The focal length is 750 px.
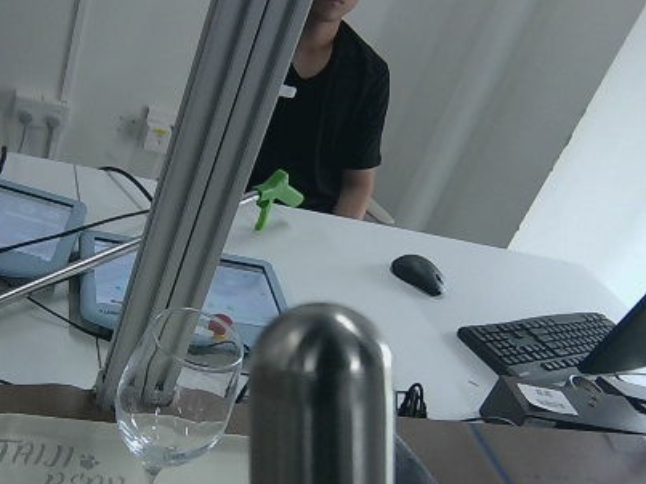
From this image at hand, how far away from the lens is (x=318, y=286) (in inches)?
48.80

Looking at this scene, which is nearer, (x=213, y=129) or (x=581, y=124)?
(x=213, y=129)

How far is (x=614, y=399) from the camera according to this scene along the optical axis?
45.01 inches

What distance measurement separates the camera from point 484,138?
2639 mm

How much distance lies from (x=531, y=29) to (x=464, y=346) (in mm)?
1602

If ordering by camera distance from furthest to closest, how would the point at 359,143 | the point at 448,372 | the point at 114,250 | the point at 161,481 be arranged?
the point at 359,143 → the point at 448,372 → the point at 114,250 → the point at 161,481

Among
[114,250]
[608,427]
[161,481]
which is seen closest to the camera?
[161,481]

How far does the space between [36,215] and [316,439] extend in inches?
40.83

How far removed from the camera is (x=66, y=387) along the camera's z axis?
0.65 meters

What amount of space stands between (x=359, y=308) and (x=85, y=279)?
0.47 metres

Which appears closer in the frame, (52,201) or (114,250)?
(114,250)

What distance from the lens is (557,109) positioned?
2.42 meters

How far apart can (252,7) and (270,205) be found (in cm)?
80.0

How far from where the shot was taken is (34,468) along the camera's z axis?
1.847 feet

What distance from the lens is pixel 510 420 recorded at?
102.8cm

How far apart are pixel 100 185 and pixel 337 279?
43.3cm

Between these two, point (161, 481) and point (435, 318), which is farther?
point (435, 318)

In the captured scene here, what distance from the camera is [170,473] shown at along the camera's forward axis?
61.7cm

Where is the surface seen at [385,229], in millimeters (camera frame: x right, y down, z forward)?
(129, -24, 1567)

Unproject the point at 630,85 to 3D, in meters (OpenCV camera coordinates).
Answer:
(0.921, -0.467, 2.352)

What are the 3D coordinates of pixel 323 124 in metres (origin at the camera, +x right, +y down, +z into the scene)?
(-0.001, -0.275, 1.767)

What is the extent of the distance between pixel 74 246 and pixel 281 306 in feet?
1.00

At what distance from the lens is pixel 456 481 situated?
759 mm
